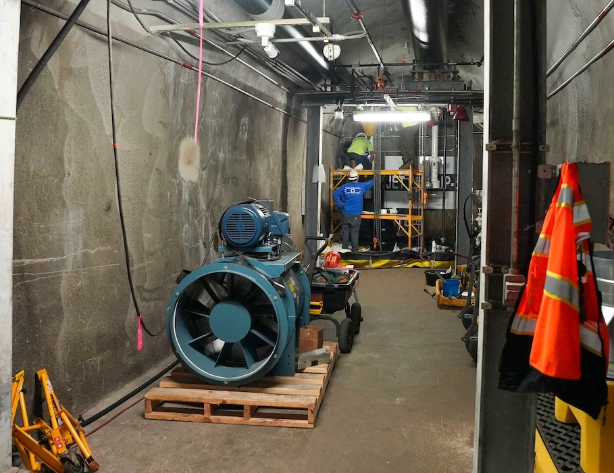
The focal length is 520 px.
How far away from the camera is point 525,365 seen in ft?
6.25

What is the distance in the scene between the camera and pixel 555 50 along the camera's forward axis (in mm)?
4574

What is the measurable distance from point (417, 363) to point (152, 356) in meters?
2.40

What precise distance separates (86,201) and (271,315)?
1481mm

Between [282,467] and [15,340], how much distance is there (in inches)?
64.8

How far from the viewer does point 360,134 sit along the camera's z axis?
12.5 metres

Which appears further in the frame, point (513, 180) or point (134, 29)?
point (134, 29)

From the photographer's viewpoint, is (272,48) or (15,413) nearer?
(15,413)

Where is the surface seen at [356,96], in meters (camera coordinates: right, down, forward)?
(0.78, -2.22, 8.27)

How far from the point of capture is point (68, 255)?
3.31 m

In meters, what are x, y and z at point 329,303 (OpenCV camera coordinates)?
(0.22, 0.68, 5.24)

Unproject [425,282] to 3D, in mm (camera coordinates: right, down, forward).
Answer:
(2040, 787, 8984)

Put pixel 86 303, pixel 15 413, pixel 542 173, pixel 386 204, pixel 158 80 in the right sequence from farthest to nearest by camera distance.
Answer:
pixel 386 204 → pixel 158 80 → pixel 86 303 → pixel 15 413 → pixel 542 173

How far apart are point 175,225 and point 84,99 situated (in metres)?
1.58

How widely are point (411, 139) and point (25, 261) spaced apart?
11521mm

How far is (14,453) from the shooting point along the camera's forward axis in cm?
270

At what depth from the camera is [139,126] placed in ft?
13.5

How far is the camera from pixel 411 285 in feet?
28.5

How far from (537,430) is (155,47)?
3.86 m

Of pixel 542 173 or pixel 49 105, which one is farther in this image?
pixel 49 105

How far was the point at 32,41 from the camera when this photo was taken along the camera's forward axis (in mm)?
2920

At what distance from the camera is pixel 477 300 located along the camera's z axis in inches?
183

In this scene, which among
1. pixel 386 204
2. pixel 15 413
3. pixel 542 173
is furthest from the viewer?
pixel 386 204
